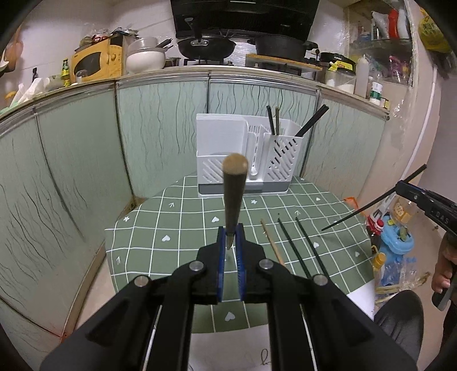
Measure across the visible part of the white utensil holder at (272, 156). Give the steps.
True size ≈ 19.2 cm
Opposite edges: (249, 116), (249, 193)
Apparent size = 193 − 116 = 77 px
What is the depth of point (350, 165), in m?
0.730
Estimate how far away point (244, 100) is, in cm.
63.4
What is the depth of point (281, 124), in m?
0.423
